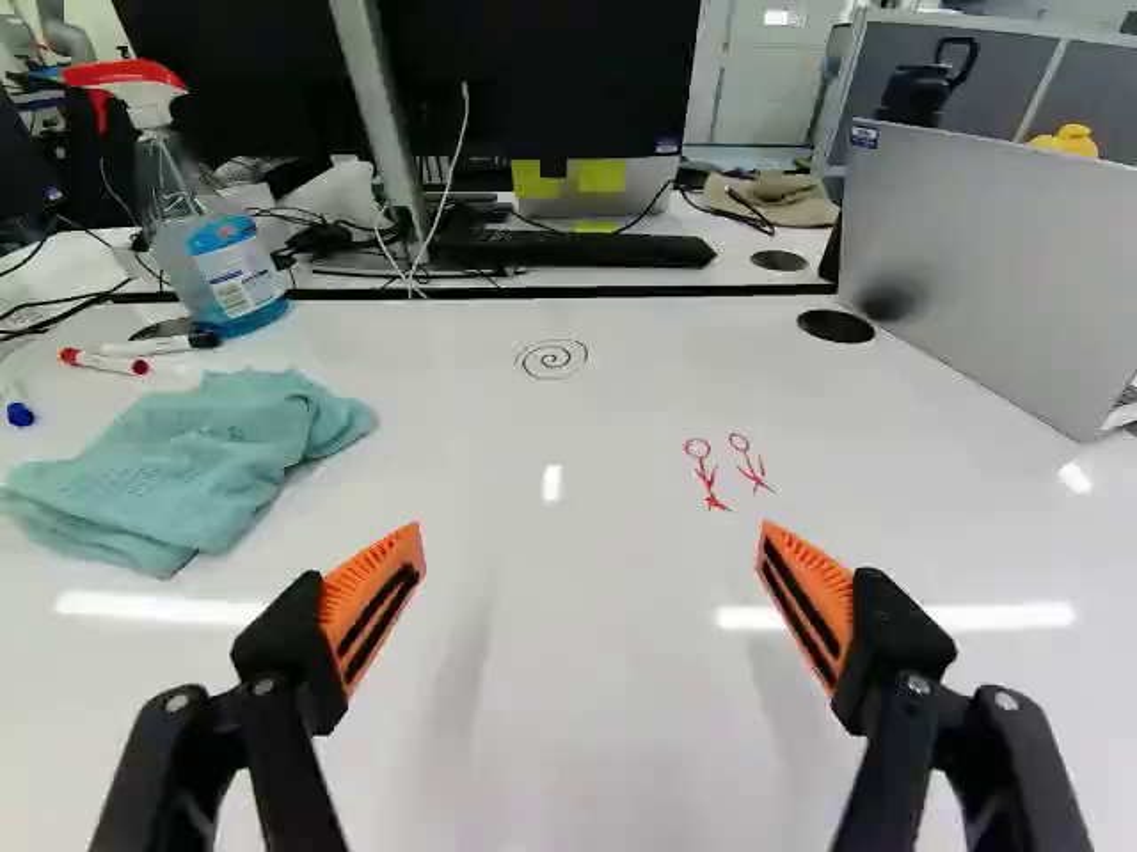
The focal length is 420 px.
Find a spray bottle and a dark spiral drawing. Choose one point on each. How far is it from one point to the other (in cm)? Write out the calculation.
Spray bottle: pixel (215, 240), depth ≈ 45.6 cm
Dark spiral drawing: pixel (553, 361), depth ≈ 46.6 cm
Gap in the image plane ≈ 39.3 cm
Depth gap = 46.6 - 45.6 = 1.0 cm
Distance = √(gap in the image plane² + depth gap²) = √(39.3² + 1.0²) = 39.3 cm
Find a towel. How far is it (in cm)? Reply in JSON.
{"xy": [187, 465], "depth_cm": 30.5}
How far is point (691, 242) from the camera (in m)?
0.687
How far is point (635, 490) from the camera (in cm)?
31.5
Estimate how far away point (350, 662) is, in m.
0.128
